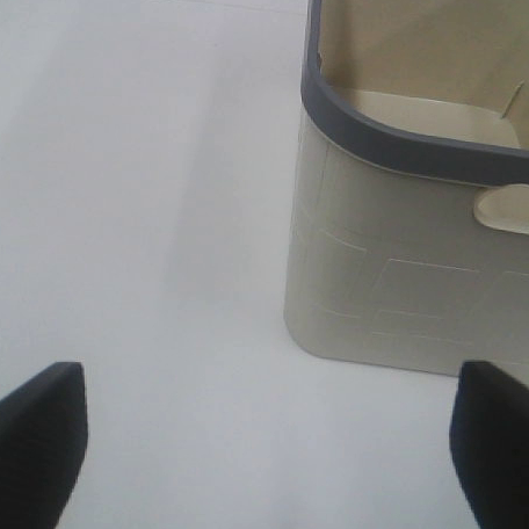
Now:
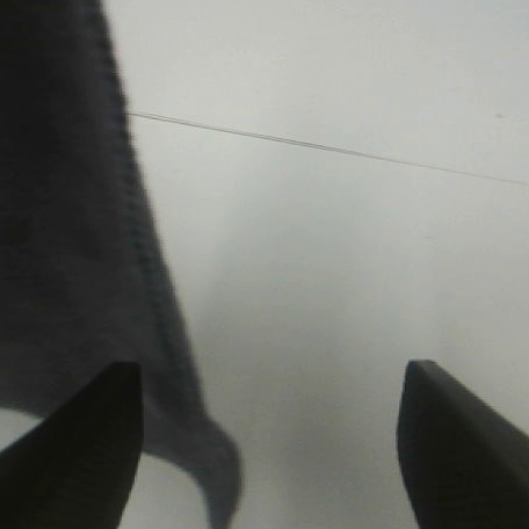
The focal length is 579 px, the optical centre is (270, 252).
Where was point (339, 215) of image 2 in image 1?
[173, 38]
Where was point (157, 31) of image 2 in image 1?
out of view
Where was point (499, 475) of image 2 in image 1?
on the gripper
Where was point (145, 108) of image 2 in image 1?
out of view
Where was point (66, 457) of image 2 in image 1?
on the gripper
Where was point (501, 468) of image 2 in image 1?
on the gripper
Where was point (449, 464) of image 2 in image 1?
on the gripper
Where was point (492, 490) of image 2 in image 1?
on the gripper
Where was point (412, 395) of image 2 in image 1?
on the gripper
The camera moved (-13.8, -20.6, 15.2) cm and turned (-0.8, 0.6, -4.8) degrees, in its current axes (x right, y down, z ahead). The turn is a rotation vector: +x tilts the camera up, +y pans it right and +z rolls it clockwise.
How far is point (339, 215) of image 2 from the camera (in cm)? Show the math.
Match in image 1: (173, 38)
Lens distortion: small
Corrected for the turn = (173, 38) rotated by (0.8, -0.6, 4.8) degrees = (185, 21)
Parallax in y = 21 - 215 = -194 px
Pixels from centre = 21 - 252 = -231 px
Depth = (focal length * move down - pixels from centre * move ahead) / parallax = (579 * (-20.6) - (-231) * 15.2) / (-194) = (-11927.4 - (-3511.2)) / (-194) = -8416.2 / (-194) = 43.4 cm
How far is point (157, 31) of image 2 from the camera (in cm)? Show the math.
Match in image 1: out of view, so can't triangulate
Depth by eye: about 53.1 cm
